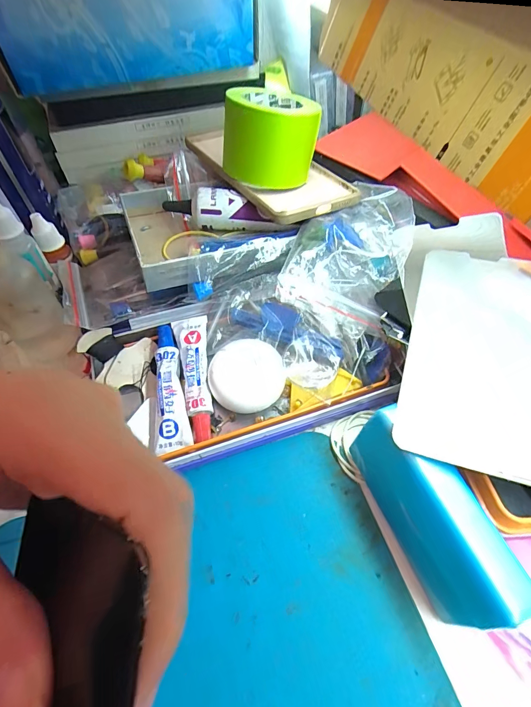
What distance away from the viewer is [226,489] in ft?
0.65

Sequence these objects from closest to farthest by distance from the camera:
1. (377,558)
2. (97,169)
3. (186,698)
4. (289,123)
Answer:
1. (186,698)
2. (377,558)
3. (289,123)
4. (97,169)

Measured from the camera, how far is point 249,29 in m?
0.29

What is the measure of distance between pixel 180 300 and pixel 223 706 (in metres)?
0.21

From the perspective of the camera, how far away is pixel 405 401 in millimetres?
171

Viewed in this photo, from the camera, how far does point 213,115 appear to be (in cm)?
34.4

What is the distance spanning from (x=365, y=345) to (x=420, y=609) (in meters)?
0.14

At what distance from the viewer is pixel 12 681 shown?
8.2 cm

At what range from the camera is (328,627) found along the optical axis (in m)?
0.16

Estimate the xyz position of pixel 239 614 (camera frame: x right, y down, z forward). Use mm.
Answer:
(-12, 120, 166)

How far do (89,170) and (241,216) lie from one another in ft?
0.60

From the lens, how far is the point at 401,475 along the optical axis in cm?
16.1

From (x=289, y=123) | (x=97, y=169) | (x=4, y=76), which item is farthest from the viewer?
(x=97, y=169)

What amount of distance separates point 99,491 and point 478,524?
141 mm

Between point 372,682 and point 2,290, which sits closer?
point 372,682

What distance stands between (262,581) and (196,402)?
0.10 m

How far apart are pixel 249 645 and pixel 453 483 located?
0.375ft

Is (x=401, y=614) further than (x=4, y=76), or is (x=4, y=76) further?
(x=4, y=76)

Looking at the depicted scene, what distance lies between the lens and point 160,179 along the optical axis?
0.30 metres

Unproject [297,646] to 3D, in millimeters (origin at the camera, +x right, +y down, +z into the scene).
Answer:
(14, 131, 160)

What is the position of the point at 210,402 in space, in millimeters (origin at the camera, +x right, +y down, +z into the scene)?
(-33, 29, 216)

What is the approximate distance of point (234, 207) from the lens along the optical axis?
261 mm

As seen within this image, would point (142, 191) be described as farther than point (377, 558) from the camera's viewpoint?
Yes
